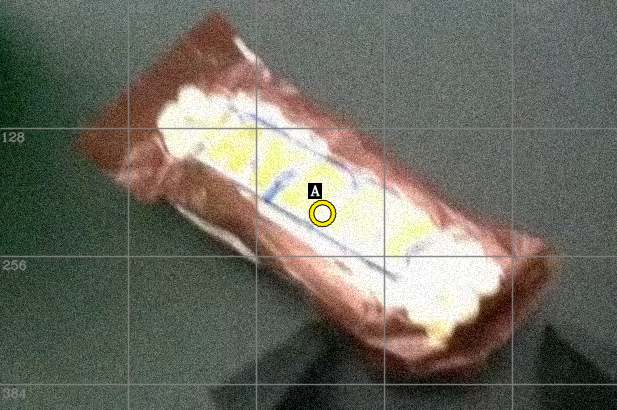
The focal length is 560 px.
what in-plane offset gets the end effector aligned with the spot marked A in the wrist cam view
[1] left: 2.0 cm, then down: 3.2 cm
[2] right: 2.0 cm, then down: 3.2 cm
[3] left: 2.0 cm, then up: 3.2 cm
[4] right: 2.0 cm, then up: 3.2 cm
[3] left: 2.0 cm, then up: 3.2 cm

